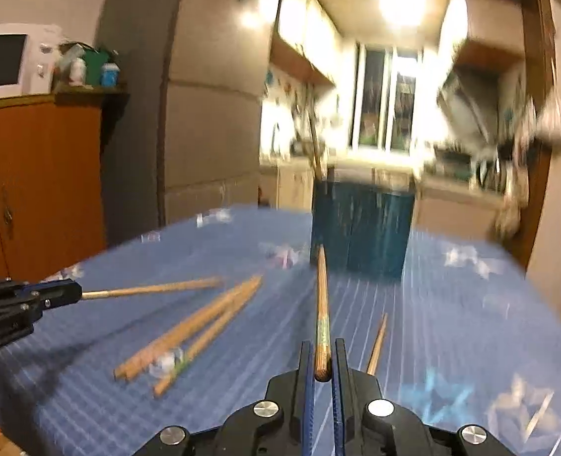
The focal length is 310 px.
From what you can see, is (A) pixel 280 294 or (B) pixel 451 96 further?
(B) pixel 451 96

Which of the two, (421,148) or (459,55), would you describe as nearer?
(459,55)

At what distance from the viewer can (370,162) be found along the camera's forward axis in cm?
302.0

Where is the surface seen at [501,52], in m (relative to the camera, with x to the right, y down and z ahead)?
(1.202, -1.084, 1.206)

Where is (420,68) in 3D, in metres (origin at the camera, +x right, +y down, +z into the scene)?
(1.547, -1.935, 2.974)

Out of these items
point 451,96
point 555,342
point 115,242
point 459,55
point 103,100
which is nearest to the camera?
point 555,342

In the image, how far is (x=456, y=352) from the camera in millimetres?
257

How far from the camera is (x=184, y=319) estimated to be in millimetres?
318

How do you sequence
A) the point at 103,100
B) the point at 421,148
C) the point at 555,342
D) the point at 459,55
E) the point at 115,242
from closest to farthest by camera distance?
the point at 555,342 → the point at 103,100 → the point at 115,242 → the point at 459,55 → the point at 421,148

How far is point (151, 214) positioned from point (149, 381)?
83.9 centimetres

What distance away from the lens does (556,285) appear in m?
1.03

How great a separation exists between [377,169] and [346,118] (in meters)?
0.85

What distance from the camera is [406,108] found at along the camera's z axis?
125.81 inches

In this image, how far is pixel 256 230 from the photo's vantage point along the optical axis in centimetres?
67.0

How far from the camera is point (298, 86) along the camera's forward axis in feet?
10.44

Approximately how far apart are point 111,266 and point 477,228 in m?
1.64

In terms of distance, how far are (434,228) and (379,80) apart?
98.14 inches

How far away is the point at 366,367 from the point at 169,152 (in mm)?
868

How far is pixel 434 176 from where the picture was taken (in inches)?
76.73

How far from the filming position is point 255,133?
132.4cm

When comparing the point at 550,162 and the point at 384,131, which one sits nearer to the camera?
the point at 550,162

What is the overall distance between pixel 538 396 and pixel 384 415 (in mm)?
258

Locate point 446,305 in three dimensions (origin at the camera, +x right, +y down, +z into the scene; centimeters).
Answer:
(22.0, 10.0, 35.6)
